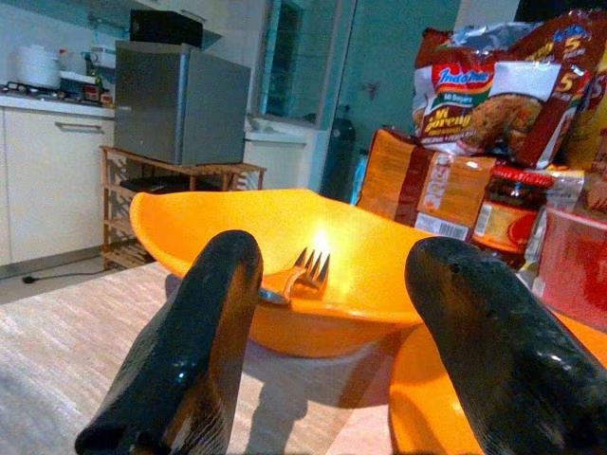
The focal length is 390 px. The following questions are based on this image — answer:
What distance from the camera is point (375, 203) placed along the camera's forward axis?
0.552 m

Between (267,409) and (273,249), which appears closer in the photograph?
(267,409)

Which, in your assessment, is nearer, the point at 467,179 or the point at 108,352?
the point at 108,352

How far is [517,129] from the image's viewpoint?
1.455 feet

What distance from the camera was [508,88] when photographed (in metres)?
0.431

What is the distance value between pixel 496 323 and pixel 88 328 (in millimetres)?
197

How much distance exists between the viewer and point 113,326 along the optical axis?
0.663 feet

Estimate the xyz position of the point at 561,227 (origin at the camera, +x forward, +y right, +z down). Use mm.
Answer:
(328, 222, 6)

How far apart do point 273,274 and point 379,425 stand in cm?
12.9

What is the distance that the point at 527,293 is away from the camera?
0.071 m

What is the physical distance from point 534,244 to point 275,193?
11.78 inches

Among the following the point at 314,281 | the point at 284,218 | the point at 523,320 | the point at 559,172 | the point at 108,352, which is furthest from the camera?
the point at 559,172

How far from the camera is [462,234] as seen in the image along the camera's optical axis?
488mm

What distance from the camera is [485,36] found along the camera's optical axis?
1.664 ft

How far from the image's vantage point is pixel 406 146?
51.2 centimetres

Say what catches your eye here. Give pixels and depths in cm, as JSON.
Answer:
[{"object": "fork", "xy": [302, 273], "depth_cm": 26.8}]

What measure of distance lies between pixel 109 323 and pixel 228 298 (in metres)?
0.165

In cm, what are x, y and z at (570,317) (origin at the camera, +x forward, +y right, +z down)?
(32.4, 22.7, 8.2)
